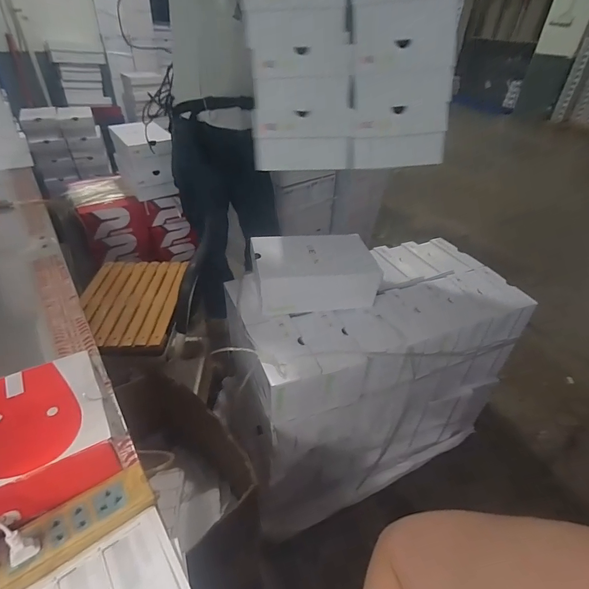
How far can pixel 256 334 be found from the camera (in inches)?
34.13

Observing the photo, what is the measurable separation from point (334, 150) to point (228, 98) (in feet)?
1.965

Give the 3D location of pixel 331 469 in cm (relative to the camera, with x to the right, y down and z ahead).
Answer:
(11.1, 52.2, 110.2)

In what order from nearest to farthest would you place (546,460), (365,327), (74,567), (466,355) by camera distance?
(74,567)
(365,327)
(466,355)
(546,460)

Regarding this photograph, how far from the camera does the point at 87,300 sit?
3.312 ft

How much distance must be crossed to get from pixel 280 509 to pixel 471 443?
28.20 inches

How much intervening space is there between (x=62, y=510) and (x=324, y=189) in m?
1.688

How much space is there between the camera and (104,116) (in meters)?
2.402

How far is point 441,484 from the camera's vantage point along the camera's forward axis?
1.236 metres

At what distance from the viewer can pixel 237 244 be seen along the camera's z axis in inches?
60.53

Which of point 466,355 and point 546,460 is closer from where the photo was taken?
point 466,355

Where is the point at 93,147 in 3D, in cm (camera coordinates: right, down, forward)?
(-110.7, -81.2, 203.8)

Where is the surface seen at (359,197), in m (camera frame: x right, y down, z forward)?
(0.351, -0.523, 2.004)

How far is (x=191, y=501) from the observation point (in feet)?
2.758

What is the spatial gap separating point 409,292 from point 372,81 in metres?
0.544

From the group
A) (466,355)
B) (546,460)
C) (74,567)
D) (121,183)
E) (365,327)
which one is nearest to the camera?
(74,567)

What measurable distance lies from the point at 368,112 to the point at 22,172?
1279mm

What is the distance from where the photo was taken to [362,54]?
68.1 centimetres

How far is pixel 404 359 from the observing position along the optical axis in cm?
90.5

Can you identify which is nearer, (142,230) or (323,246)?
(323,246)

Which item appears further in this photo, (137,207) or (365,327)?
(137,207)

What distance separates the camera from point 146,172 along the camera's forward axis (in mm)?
1408

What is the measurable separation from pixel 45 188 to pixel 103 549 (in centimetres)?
219.3
